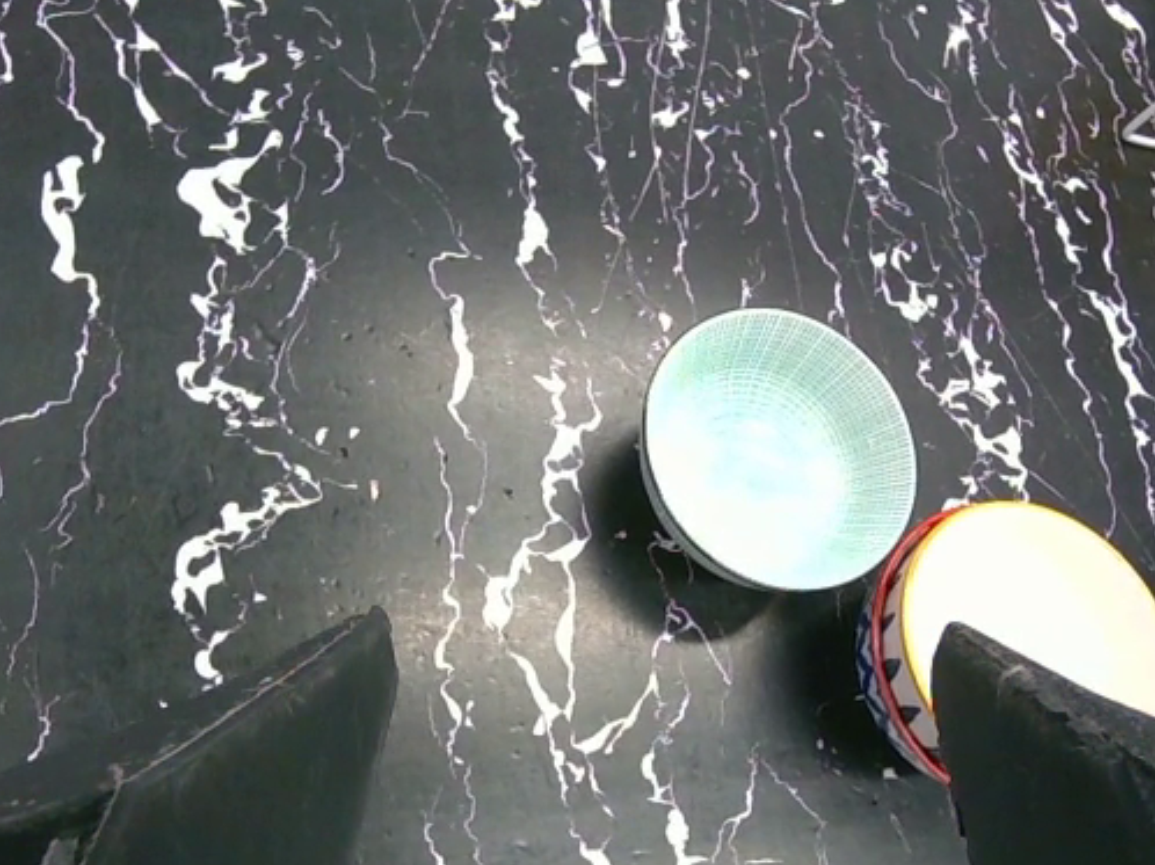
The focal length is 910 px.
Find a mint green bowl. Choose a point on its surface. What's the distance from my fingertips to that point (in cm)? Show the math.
Where the fingertips would meet: at (658, 634), depth ≈ 14.9 cm
Mint green bowl: at (775, 444), depth ≈ 37.2 cm
Forward = object depth - fingertip depth = 37.2 - 14.9 = 22.3 cm
Right of the fingertips ≈ 4.5 cm
Down from the fingertips ≈ -4.9 cm
Distance = √(forward² + right² + down²) = √(22.3² + 4.5² + (-4.9)²) = 23.3 cm
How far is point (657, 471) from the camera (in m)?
0.318
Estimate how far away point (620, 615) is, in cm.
36.2
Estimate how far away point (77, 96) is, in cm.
34.8
